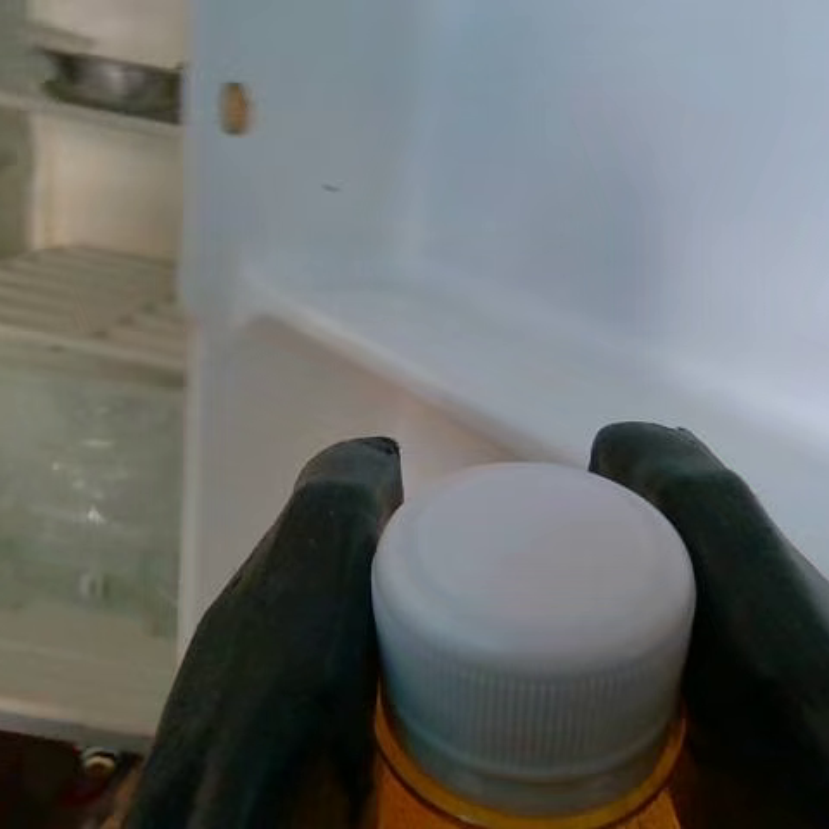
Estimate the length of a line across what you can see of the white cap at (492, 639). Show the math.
Actual span ≈ 2.6 cm
Edges: (380, 639), (688, 639)
Span in pixels = 688 - 380 = 308 px
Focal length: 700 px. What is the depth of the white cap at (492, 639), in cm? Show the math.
Distance = focal length * actual span / span in pixels = 700 * 2.6 / 308 = 5.9 cm
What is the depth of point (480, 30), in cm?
20.5
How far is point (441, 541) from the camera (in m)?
0.07
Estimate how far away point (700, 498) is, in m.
0.07
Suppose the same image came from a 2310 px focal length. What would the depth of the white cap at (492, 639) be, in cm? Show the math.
Distance = focal length * actual span / span in pixels = 2310 * 2.6 / 308 = 19.5 cm
